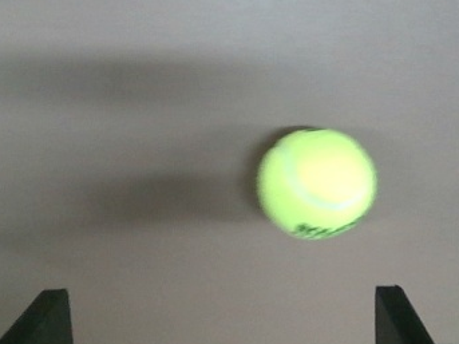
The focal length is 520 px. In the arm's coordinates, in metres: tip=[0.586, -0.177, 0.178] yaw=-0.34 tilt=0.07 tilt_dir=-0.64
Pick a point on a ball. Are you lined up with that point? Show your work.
Ball: pixel (316, 185)
Where the gripper would land: (220, 161)
Error right in the image ~ 0.055 m
Error up in the image ~ -0.003 m
Image right, in the arm's axes = (cos(yaw), sin(yaw)) = (cos(-0.34), sin(-0.34)) = (0.943, -0.333)
Image up, in the arm's axes = (-sin(yaw), cos(yaw)) = (0.333, 0.943)
Move = error right * image right + error up * image up = 0.055 * (0.943, -0.333) + (-0.003) * (0.333, 0.943) = (0.051, -0.021) m
New position = tip + move = (0.586, -0.177) + (0.051, -0.021) = (0.637, -0.198) m
Distance to move = sqrt(0.051**2 + (-0.021)**2) = 0.055 m
Lined up (within 0.02 m)? 0.055 >= 0.02, so no
